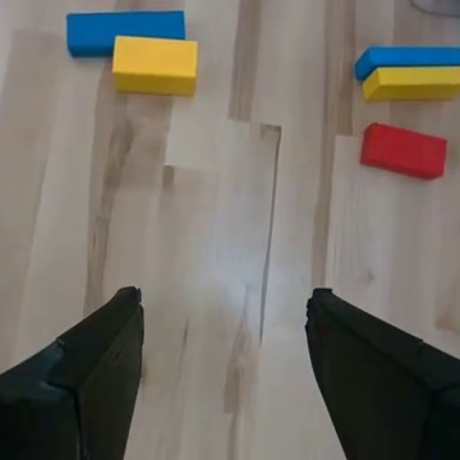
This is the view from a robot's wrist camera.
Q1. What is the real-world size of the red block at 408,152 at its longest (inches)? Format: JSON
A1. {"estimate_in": 2.5}

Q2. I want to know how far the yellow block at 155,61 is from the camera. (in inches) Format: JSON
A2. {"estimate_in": 11.7}

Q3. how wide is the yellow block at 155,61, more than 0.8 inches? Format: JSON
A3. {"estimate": true}

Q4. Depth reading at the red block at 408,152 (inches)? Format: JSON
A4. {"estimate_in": 12.4}

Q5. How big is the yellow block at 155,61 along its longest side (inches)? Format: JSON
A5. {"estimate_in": 2.3}

